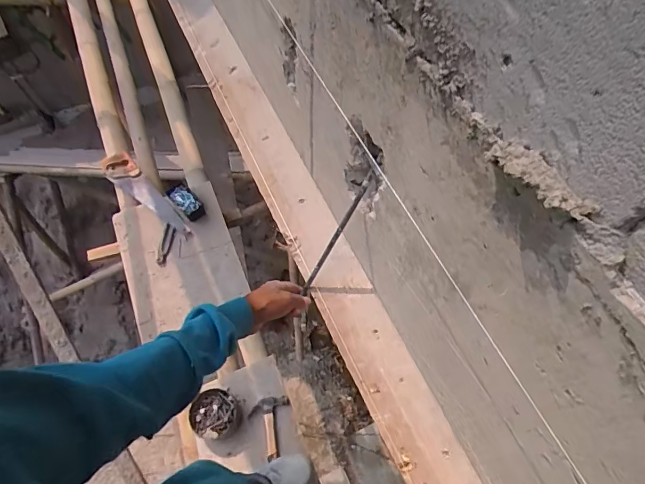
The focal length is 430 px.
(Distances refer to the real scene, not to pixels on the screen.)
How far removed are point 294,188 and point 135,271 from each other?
3.107 feet

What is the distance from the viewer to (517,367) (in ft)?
1.168

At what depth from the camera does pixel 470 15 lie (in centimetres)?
26.7

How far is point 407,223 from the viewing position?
1.521 feet

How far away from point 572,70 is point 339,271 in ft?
1.707

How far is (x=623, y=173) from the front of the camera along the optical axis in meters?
0.210

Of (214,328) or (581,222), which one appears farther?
(214,328)

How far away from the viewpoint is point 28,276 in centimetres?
94.5

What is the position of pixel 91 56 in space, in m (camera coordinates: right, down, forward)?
(-1.095, -0.880, 2.047)

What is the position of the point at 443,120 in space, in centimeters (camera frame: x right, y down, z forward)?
(9.5, -9.5, 33.2)

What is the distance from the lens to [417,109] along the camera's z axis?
0.361 meters

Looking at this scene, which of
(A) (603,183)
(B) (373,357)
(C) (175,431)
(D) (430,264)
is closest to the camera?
(A) (603,183)

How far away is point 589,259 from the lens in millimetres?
245

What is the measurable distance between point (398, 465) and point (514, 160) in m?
0.483

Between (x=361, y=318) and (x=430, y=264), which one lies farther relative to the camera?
(x=361, y=318)

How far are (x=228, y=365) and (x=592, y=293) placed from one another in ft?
3.988

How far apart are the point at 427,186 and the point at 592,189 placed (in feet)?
0.551

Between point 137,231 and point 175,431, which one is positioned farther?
point 137,231

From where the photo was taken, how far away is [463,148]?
31.8 cm

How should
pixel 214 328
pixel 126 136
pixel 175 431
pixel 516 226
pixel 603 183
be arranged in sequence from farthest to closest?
pixel 126 136 → pixel 175 431 → pixel 214 328 → pixel 516 226 → pixel 603 183

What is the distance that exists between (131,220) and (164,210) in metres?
0.118

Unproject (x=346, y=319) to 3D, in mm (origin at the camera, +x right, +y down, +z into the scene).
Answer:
(38, 121, 662)

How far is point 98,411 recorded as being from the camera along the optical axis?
1.323ft
